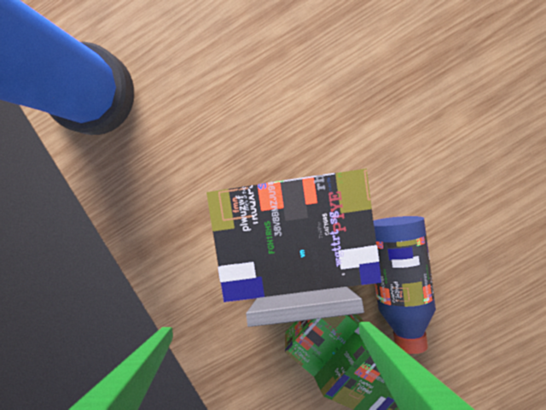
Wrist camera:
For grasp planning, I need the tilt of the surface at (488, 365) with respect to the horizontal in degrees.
0

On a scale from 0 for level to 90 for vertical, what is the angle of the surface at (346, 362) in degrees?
63

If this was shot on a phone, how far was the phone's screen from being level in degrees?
4

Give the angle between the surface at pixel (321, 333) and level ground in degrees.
0

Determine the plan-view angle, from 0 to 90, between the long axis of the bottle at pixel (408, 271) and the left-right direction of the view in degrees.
81

